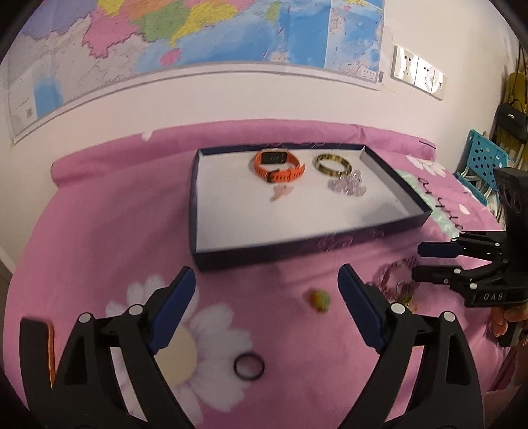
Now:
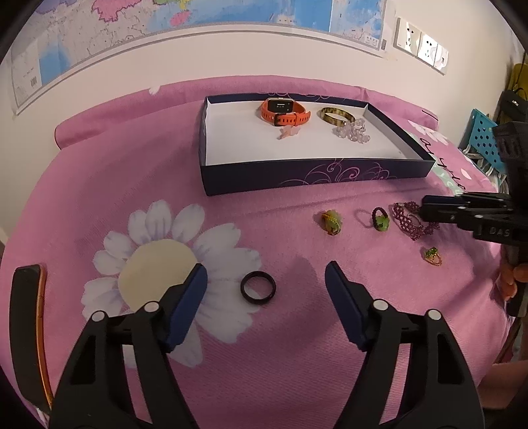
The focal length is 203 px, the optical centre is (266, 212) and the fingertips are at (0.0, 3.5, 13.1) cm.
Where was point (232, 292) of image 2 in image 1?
[226, 369]
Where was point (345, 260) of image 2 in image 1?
[331, 336]
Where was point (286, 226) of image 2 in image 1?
[277, 305]
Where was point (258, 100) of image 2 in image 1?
[251, 150]
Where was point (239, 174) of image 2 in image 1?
[230, 257]
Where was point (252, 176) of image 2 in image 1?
[243, 257]
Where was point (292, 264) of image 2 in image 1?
[281, 343]
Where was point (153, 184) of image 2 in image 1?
[148, 254]
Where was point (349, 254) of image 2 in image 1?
[336, 330]
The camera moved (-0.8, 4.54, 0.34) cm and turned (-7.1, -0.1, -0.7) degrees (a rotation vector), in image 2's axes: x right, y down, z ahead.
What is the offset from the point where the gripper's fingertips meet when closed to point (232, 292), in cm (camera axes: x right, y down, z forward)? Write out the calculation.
Match in image 1: (226, 369)
Lens distortion: too large to triangulate
Depth ~ 11.8 cm
Right of the camera ~ -2.1 cm
Down from the camera ~ 4.9 cm
From the fingertips = (right, down, depth) - fingertips = (-2.1, 4.9, 11.8) - (0.0, 3.5, 13.1) = (-2.1, 1.4, -1.3) cm
Between the fingers? maybe
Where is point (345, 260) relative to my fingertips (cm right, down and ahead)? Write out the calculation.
Match in image 1: (331, 336)
Lens distortion: too large to triangulate
Depth ~ 13.8 cm
Right of the camera ~ 5.8 cm
Down from the camera ~ 3.5 cm
From the fingertips = (right, down, depth) - fingertips = (5.8, 3.5, 13.8) - (0.0, 3.5, 13.1) = (5.8, 0.0, 0.7) cm
Between the fingers? no
